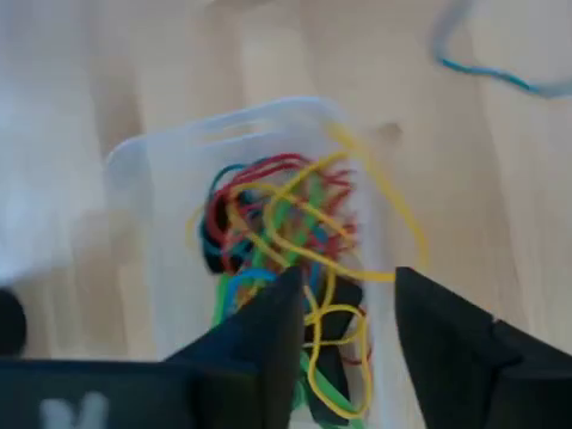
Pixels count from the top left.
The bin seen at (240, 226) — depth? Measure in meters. 0.227
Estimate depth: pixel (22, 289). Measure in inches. 14.1
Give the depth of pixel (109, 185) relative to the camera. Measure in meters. 0.314
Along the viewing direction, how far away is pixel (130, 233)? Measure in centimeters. 30.6
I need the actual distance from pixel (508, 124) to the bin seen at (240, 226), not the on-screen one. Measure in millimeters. 157
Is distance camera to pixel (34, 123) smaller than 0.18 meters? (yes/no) no
